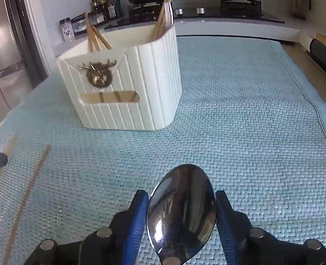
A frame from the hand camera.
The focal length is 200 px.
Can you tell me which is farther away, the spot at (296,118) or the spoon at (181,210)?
spot at (296,118)

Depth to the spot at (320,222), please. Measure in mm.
137

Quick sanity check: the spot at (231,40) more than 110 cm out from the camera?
No

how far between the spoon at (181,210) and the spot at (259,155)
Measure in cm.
16.1

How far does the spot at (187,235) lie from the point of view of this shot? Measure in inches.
3.7

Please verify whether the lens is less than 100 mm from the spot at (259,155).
No

